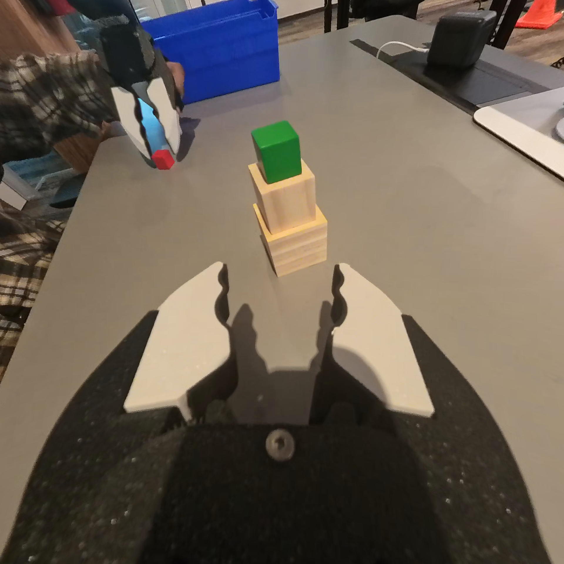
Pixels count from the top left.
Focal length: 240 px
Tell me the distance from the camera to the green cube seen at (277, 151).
14.4 cm

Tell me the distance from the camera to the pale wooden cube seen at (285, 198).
16.4 cm

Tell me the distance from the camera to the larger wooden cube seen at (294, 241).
19.4 cm

